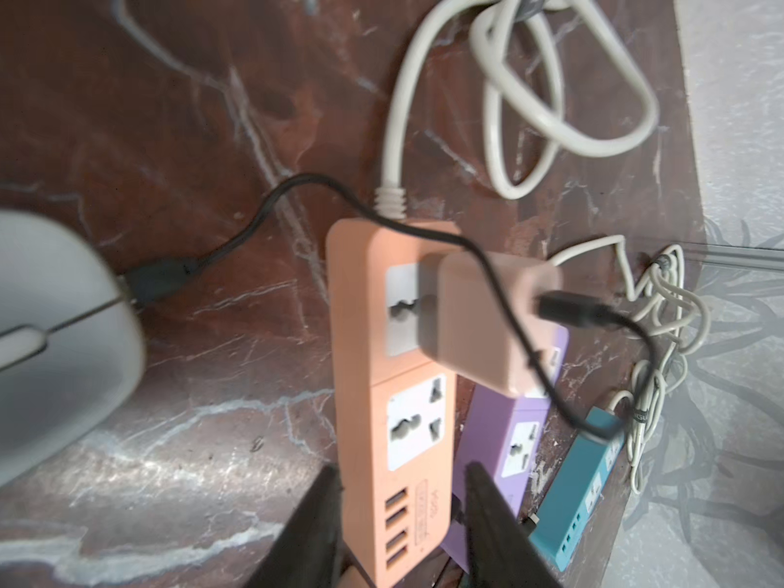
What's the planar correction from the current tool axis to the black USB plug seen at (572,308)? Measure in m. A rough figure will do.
right 0.05 metres / up 0.04 metres

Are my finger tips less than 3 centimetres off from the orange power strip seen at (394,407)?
no

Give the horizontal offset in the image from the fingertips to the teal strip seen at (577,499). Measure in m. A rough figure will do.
right 0.18 metres

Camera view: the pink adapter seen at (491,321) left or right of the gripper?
right

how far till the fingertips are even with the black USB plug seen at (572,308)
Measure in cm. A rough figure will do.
2 centimetres

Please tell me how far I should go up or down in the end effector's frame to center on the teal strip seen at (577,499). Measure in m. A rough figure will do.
down 0.24 metres

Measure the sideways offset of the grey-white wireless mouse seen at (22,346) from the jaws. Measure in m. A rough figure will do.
left 0.08 metres

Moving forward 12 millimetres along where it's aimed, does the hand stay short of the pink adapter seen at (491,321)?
yes

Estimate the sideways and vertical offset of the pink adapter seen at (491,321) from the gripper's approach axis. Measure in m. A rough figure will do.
right 0.03 metres / up 0.03 metres

